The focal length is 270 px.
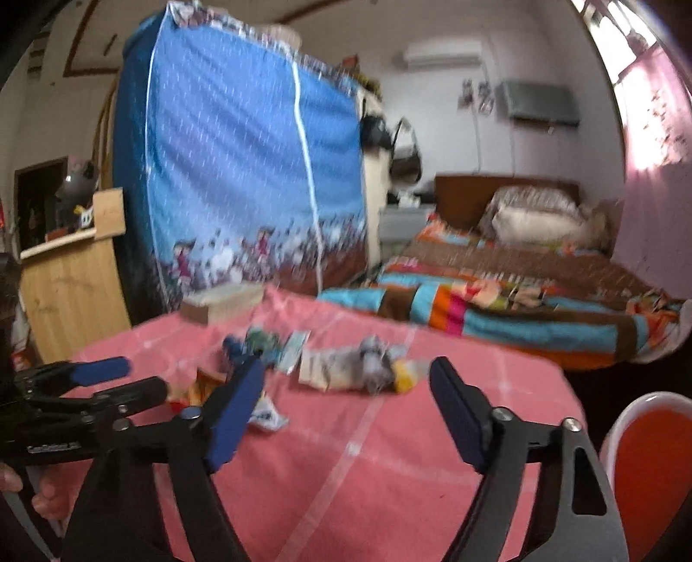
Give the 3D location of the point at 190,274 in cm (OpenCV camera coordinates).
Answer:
(-48.9, -4.6, 75.3)

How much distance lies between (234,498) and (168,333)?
0.944 ft

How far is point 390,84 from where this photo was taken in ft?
6.91

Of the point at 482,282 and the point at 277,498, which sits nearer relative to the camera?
the point at 277,498

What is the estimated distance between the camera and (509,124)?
5.647 ft

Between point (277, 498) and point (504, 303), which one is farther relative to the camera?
point (504, 303)

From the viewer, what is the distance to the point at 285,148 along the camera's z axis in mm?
1043

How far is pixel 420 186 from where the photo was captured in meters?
2.34

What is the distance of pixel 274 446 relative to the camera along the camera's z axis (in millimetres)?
151

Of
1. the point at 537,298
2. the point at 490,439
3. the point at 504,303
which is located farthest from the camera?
the point at 537,298

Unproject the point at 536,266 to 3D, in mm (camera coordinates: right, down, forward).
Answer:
(888, -101, 982)

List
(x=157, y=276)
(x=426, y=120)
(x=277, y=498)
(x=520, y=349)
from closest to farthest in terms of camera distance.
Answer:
(x=277, y=498)
(x=520, y=349)
(x=157, y=276)
(x=426, y=120)

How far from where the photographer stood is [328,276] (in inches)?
56.74

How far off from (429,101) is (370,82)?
608mm

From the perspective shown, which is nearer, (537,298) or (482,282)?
(537,298)

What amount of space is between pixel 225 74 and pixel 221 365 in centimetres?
106.9

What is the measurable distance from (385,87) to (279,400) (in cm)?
295.4

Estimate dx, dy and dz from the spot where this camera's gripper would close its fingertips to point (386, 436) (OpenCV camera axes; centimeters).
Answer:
(2.8, 6.3, 2.9)

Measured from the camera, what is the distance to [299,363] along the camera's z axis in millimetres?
253

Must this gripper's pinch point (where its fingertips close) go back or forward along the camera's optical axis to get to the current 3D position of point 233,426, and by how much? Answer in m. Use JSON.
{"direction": "back", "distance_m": 0.054}

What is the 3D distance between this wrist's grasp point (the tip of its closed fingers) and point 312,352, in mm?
144

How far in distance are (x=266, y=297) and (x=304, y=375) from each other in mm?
245

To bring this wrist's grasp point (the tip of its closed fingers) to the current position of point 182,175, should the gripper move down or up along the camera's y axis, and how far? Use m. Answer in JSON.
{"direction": "up", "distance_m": 0.396}

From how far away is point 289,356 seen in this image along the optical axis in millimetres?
259

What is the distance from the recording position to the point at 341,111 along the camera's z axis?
143.3 cm

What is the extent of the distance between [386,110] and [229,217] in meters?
2.24

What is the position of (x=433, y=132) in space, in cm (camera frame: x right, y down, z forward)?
(86.0, -148.2, 211.2)
